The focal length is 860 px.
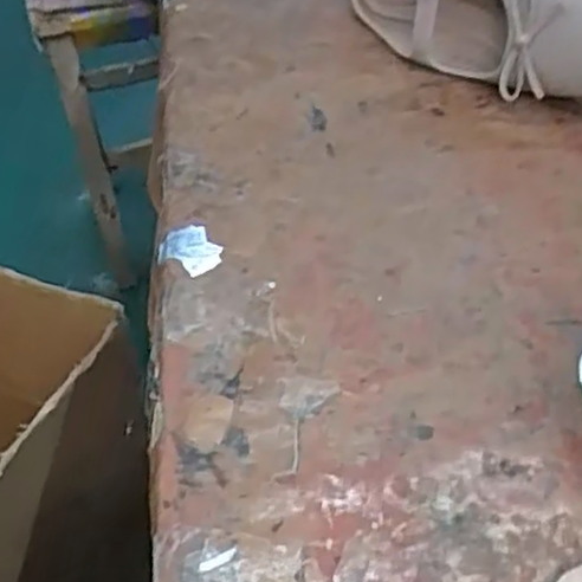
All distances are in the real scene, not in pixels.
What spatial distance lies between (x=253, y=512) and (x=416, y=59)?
1.232 feet

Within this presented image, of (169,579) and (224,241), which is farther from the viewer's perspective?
(224,241)

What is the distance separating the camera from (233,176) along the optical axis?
55.3 cm

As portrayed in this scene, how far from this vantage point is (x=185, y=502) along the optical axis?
0.385 meters

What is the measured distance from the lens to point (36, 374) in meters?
0.884

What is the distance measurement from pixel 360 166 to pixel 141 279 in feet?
3.407

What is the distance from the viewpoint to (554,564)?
1.135ft

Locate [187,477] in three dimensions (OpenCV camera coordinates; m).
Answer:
(-0.047, 0.086, 0.395)

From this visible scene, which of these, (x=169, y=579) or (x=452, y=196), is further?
(x=452, y=196)

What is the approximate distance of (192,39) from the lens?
70.0 cm

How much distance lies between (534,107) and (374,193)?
139 mm

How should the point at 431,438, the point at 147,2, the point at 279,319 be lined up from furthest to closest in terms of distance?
the point at 147,2 → the point at 279,319 → the point at 431,438

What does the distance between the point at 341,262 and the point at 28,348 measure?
1.547 ft

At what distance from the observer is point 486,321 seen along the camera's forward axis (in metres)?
0.447

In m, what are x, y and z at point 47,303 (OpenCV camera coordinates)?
(-0.221, 0.011, 0.786)

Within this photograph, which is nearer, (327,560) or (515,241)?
(327,560)

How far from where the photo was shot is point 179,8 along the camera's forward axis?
2.410 ft

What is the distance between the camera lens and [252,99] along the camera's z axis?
605mm

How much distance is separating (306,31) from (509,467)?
0.431 metres

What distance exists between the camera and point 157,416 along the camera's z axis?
42.8 cm

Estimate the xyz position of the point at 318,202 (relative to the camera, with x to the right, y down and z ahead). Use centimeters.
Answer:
(1.7, -5.4, 52.8)

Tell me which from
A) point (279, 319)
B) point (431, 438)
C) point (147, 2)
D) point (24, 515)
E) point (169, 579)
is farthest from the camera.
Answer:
point (147, 2)
